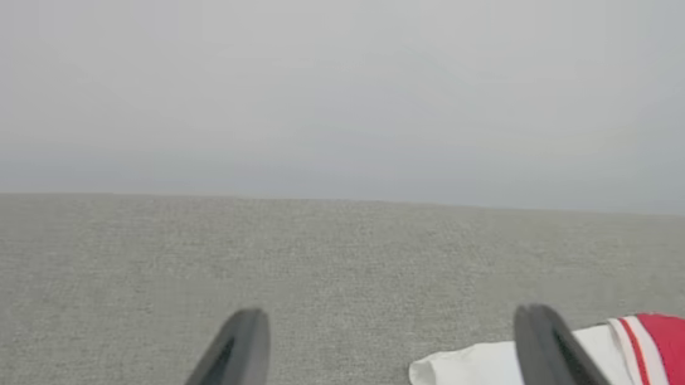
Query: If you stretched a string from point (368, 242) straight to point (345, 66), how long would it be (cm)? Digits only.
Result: 17.9
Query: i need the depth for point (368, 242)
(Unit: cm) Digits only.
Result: 39.9
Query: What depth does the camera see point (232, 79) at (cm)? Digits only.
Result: 51.1
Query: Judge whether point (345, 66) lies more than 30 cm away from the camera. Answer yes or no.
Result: yes
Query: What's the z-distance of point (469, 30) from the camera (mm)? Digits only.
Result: 513
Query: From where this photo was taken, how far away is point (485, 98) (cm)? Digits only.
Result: 55.0
